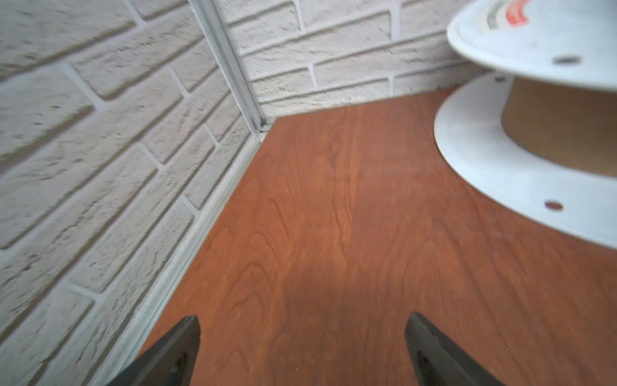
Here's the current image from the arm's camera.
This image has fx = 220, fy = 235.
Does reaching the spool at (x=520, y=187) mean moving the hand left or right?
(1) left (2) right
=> (2)
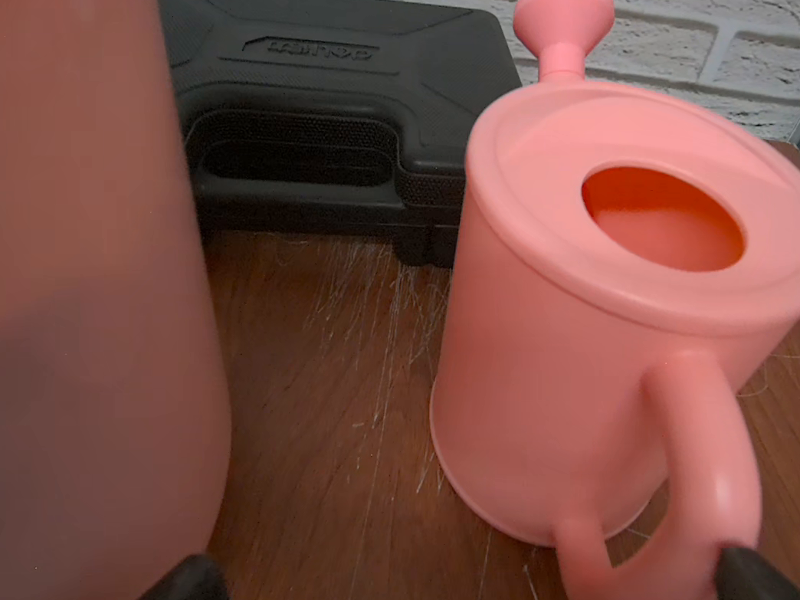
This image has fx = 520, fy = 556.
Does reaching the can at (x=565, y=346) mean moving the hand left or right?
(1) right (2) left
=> (1)
